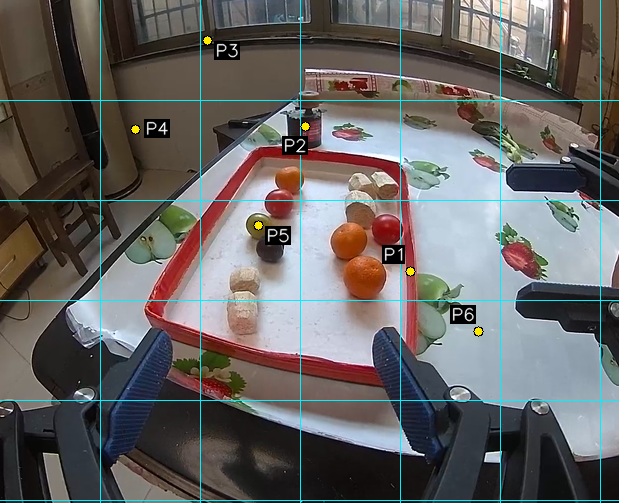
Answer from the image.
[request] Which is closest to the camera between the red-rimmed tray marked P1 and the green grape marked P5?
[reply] the red-rimmed tray
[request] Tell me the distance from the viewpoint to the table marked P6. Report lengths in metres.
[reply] approximately 0.238 metres
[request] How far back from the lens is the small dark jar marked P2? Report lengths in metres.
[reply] approximately 0.461 metres
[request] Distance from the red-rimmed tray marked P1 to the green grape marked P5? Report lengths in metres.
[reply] approximately 0.152 metres
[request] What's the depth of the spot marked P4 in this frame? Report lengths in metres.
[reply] approximately 1.785 metres
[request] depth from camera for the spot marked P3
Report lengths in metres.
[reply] approximately 1.405 metres
